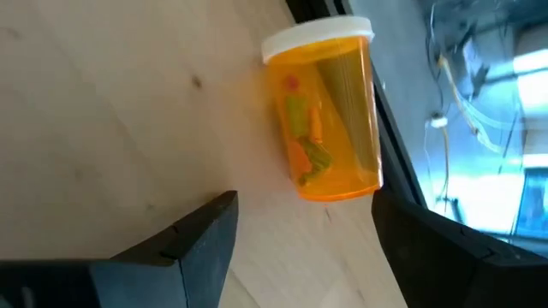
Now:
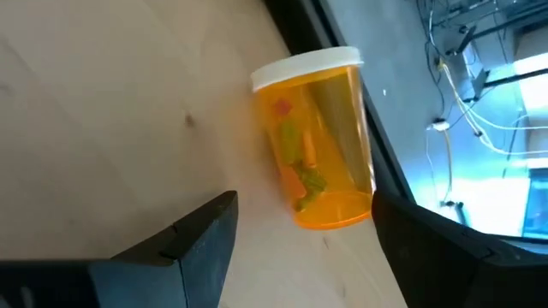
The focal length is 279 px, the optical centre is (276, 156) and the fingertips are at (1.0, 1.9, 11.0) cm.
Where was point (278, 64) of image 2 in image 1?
[289, 31]
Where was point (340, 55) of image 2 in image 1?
[351, 24]
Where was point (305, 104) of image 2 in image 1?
[315, 75]
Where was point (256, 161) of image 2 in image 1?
[262, 133]
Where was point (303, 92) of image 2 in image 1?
[314, 62]
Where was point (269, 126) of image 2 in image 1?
[277, 97]
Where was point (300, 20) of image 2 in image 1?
out of view
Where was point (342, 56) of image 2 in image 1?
[353, 26]
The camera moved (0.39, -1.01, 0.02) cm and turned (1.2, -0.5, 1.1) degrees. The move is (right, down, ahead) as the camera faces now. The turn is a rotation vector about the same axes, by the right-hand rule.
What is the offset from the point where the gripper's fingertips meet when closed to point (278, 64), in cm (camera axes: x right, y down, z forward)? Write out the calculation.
In image 1: (289, 31)
Lens distortion: small
Corrected for the turn = (289, 31) rotated by (-1.2, 0.5, -1.1) degrees = (289, 38)
Parallax in y = 38 - 64 = -26 px
Pixels from centre = 38 - 156 = -118 px
Depth = (focal length * move down - pixels from centre * move ahead) / parallax = (279 * (-1.01) - (-118) * 0.02) / (-26) = (-281.79 - (-2.36)) / (-26) = -279.43 / (-26) = 10.7 cm
Right of the camera = (x - centre x) * depth / focal length = (278 - 276) * 10.7 / 279 = 0.1 cm
Down from the camera = (y - centre y) * depth / focal length = (64 - 156) * 10.7 / 279 = -3.5 cm
Offset = (right, down, depth) - fingertips = (0.1, -3.5, 10.7) - (1.0, 1.9, 11.0) = (-0.9, -5.4, -0.3) cm
Between the fingers? no
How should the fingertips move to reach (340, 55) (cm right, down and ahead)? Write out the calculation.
In image 1: (351, 24)
Lens distortion: small
Corrected for the turn = (351, 24) rotated by (-1.2, 0.5, -1.1) degrees = (350, 29)
Parallax in y = 29 - 55 = -26 px
Pixels from centre = 29 - 156 = -127 px
Depth = (focal length * move down - pixels from centre * move ahead) / parallax = (279 * (-1.01) - (-127) * 0.02) / (-26) = (-281.79 - (-2.54)) / (-26) = -279.25 / (-26) = 10.7 cm
Right of the camera = (x - centre x) * depth / focal length = (340 - 276) * 10.7 / 279 = 2.5 cm
Down from the camera = (y - centre y) * depth / focal length = (55 - 156) * 10.7 / 279 = -3.9 cm
Offset = (right, down, depth) - fingertips = (2.5, -3.9, 10.7) - (1.0, 1.9, 11.0) = (1.5, -5.8, -0.3) cm
Between the fingers? no
